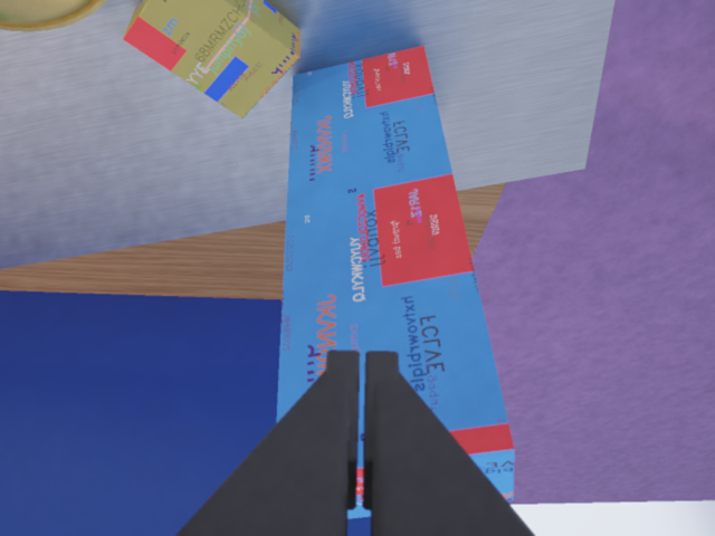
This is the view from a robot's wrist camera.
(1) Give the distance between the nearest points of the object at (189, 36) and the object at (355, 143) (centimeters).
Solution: About 1.5 cm
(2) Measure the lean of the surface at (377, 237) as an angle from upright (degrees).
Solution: About 0°
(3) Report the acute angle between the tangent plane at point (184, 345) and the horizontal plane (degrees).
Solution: About 90°
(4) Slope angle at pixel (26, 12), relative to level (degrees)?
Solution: About 30°
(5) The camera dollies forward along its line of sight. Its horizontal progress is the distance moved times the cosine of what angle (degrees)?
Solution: About 38°
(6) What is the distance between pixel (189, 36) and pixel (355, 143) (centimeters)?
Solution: About 10.7 cm
